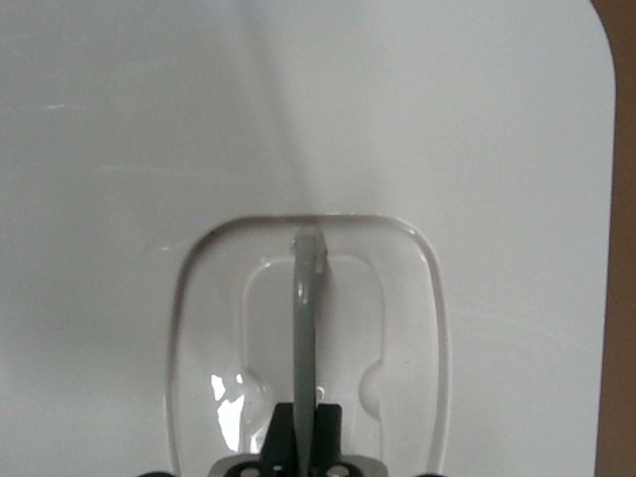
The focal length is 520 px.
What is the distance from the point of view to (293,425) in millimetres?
147

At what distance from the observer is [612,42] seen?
489 millimetres

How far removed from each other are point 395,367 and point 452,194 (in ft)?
0.22

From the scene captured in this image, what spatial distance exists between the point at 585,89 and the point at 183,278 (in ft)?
0.51

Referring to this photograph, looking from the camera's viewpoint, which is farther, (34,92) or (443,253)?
(443,253)

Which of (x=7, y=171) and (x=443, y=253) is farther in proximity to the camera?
(x=443, y=253)

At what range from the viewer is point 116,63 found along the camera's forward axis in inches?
6.61

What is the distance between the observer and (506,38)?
179 mm

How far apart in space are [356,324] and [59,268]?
0.10 metres

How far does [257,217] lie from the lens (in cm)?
17.9

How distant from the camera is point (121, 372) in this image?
17.5 centimetres

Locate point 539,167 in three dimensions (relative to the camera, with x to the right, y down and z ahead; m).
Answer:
(0.080, -0.026, 0.186)

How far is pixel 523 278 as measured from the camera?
188mm

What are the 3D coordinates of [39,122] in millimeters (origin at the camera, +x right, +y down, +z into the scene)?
(-86, -36, 165)

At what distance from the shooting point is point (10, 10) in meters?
0.16

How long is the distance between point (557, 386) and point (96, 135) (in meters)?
0.18

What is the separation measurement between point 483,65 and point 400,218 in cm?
6.0

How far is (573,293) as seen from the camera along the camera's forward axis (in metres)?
0.19

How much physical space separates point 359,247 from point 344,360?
4.1 centimetres

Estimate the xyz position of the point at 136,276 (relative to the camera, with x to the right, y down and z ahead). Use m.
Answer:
(-0.060, 0.013, 0.175)
